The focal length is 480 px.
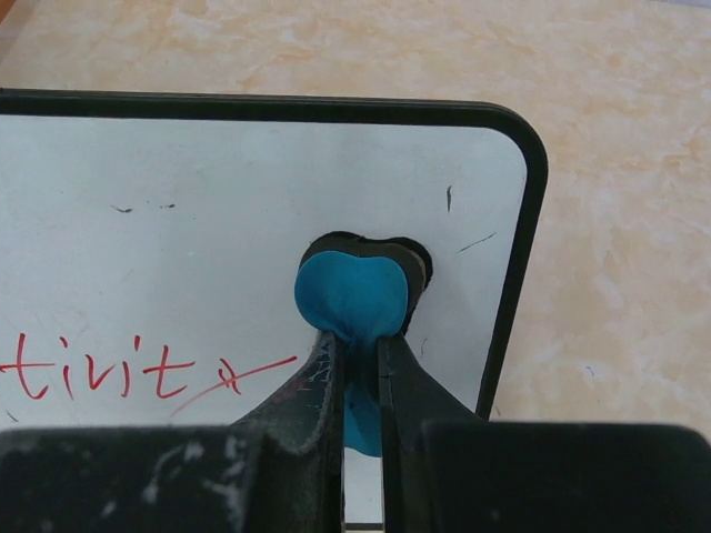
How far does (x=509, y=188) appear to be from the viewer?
12.7cm

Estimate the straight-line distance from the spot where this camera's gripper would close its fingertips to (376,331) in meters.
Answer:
0.023

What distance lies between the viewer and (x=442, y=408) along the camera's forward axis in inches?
3.28

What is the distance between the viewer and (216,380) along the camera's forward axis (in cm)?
17.6

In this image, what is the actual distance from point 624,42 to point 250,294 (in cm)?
41.7

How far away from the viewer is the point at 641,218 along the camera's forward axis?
335 millimetres

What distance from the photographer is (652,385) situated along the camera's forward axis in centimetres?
28.9

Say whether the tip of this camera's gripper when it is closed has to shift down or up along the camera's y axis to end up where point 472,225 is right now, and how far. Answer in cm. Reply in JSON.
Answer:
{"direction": "up", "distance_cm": 3.3}

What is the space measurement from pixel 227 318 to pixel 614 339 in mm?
255

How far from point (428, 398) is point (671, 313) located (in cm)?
29.4

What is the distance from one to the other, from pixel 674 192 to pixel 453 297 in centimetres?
29.2

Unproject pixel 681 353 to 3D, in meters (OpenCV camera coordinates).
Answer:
(0.211, 0.057, 0.296)

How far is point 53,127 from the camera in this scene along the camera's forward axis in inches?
5.13

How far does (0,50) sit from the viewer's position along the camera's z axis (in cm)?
39.1

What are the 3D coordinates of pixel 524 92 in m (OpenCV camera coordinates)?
(0.137, -0.140, 0.380)

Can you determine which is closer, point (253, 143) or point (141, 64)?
point (253, 143)

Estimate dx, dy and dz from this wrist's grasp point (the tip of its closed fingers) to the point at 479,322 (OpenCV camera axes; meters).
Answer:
(0.035, -0.003, 0.005)

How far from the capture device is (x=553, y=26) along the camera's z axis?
1.340 ft

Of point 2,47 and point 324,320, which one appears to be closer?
point 324,320

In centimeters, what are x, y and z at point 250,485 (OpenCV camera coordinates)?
(-0.7, 1.5, 3.3)

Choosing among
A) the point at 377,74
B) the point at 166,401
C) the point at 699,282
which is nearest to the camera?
the point at 166,401

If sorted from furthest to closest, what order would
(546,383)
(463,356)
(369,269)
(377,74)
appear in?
(377,74), (546,383), (463,356), (369,269)

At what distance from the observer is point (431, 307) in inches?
5.94

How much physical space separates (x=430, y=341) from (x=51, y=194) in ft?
0.399

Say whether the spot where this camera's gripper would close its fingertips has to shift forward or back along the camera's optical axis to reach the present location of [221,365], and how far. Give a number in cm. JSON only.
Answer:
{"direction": "forward", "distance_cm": 2.3}

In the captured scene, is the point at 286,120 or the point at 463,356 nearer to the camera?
the point at 286,120

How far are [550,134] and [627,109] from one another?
0.240 feet
